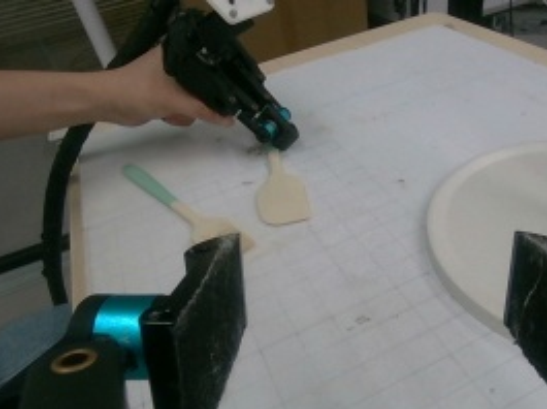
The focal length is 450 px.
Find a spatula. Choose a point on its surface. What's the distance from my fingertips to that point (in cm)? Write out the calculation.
Where the fingertips would meet: at (366, 273), depth: about 11.2 cm
Spatula: at (283, 197), depth: about 38.0 cm
Forward = object depth - fingertip depth = 38.0 - 11.2 = 26.8 cm
Right of the fingertips: about -4.8 cm
Down from the fingertips: about -4.8 cm
Total distance = sqrt(forward^2 + right^2 + down^2) = sqrt(26.8^2 + (-4.8)^2 + (-4.8)^2) = 27.6 cm
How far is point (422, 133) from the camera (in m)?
0.428
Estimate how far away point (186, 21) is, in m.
0.366
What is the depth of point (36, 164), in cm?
186.0
